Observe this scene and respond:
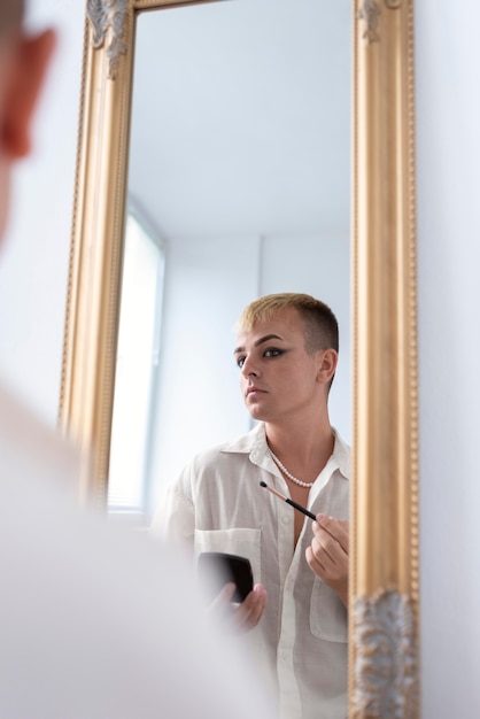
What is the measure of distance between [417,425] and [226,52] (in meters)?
0.72

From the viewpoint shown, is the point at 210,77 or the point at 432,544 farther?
the point at 210,77

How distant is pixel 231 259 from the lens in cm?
125

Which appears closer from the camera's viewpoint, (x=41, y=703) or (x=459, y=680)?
(x=41, y=703)

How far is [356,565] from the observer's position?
1107 mm

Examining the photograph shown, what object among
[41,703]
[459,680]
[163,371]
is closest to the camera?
[41,703]

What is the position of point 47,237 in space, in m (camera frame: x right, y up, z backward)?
(-0.37, 0.23, -1.46)

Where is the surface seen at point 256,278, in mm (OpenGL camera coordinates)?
(27, 131, -1230)

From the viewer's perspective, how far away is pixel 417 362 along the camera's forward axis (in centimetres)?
113

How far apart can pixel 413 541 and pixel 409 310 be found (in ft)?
1.10

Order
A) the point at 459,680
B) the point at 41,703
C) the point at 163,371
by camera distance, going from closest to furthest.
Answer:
1. the point at 41,703
2. the point at 459,680
3. the point at 163,371

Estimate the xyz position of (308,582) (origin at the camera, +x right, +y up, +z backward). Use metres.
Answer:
(0.10, -0.34, -1.15)

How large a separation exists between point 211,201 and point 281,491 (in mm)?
498

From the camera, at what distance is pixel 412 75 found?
3.98ft

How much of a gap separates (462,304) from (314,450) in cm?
32

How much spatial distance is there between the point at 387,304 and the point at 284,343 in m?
0.18

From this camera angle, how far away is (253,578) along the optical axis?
3.83 feet

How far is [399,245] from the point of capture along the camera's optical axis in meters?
1.16

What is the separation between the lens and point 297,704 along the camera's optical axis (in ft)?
3.65

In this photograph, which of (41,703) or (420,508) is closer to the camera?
(41,703)

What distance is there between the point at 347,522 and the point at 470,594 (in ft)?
0.65

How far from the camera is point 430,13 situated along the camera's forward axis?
1.24 metres

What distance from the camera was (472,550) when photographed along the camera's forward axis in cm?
109
